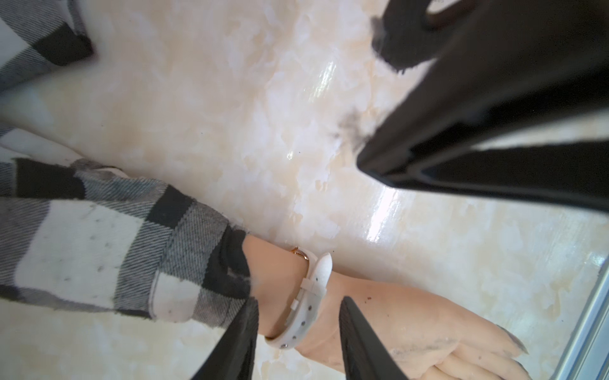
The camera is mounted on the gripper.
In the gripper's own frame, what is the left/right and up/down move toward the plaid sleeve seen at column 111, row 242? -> left: 0.078 m, then up: 0.030 m
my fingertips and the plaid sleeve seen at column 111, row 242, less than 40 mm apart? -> no
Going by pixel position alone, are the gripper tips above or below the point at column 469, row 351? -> above
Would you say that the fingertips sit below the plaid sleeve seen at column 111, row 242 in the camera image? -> yes
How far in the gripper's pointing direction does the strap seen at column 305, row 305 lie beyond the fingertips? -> 0.005 m
